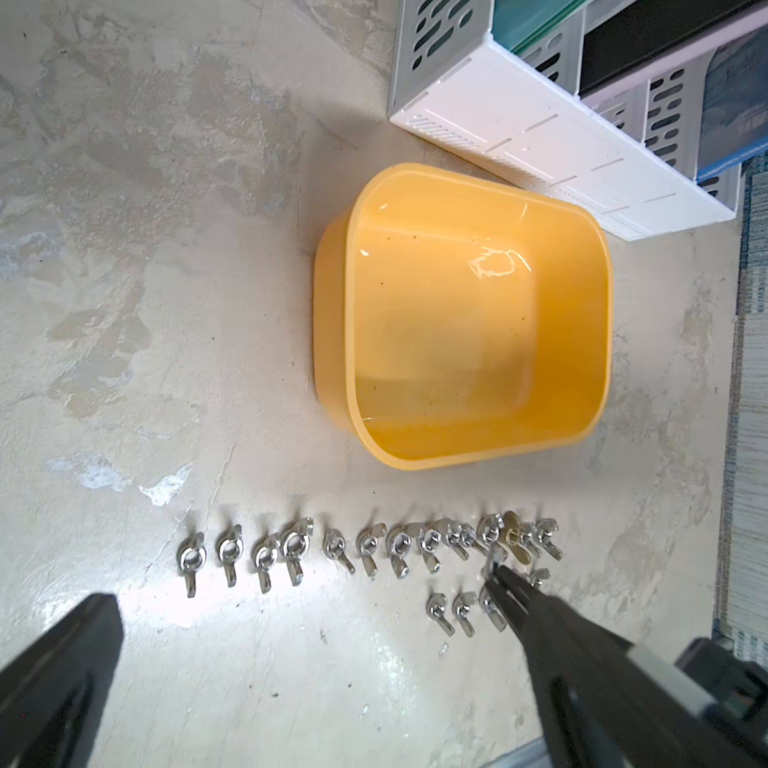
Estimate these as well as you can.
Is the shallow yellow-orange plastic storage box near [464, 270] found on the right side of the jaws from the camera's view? Yes.
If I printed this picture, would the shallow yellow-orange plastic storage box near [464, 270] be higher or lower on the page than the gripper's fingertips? Higher.
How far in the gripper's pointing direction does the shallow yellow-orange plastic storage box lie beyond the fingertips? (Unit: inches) 11.1 inches.
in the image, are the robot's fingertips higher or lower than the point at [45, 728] Higher.
